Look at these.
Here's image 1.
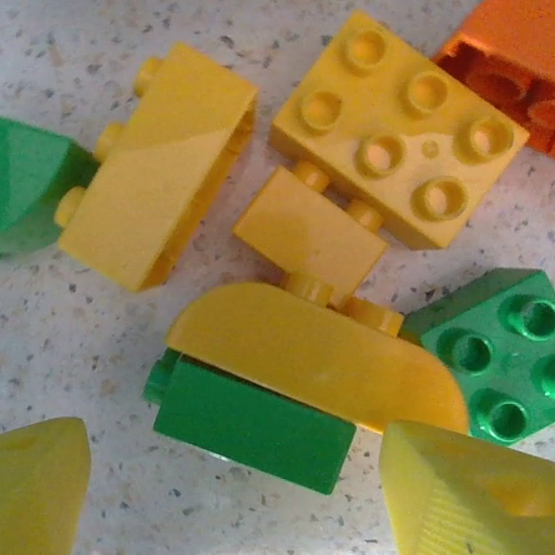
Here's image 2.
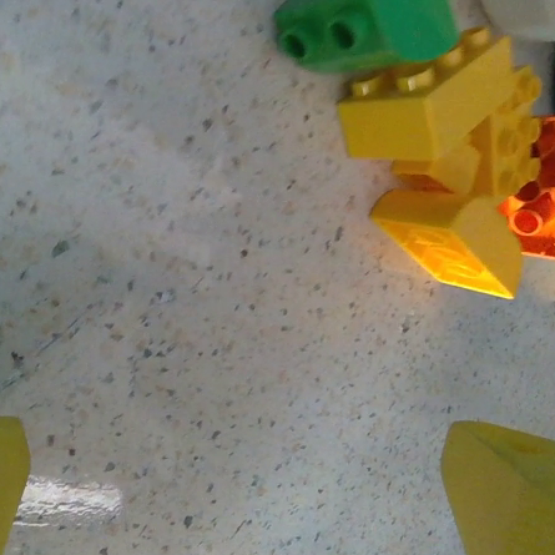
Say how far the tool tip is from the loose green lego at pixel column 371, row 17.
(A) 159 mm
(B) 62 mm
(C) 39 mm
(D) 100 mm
(D)

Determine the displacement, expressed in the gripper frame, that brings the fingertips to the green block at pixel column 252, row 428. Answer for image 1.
4 mm right, 1 mm up and 3 mm forward

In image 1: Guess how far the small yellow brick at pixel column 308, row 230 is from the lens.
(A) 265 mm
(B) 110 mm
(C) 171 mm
(B)

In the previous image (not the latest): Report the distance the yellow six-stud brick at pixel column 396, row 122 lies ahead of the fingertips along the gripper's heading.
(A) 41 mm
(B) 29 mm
(A)

